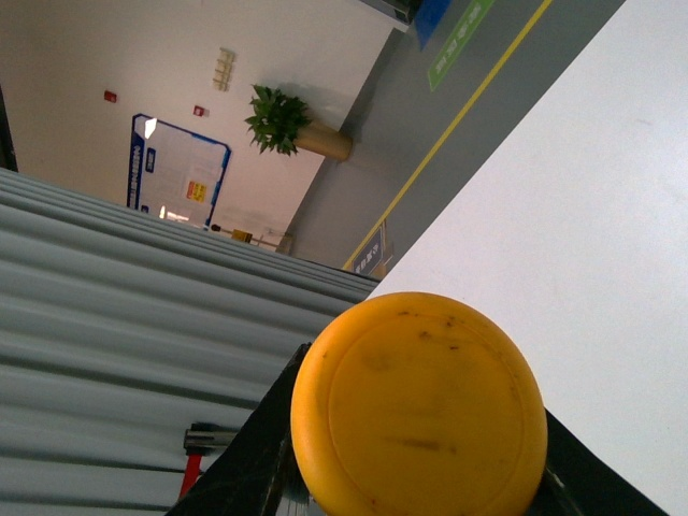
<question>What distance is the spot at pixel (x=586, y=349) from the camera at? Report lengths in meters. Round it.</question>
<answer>About 0.31 m.</answer>
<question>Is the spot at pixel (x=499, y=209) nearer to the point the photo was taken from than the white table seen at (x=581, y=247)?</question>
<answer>No.</answer>
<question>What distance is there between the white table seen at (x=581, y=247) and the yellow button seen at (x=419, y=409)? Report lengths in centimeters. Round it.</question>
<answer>roughly 33 cm</answer>
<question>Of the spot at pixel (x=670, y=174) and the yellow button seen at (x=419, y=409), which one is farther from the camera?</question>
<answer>I think the spot at pixel (x=670, y=174).</answer>
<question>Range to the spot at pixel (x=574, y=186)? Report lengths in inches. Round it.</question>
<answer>14 in.</answer>
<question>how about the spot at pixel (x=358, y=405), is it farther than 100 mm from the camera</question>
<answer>No.</answer>
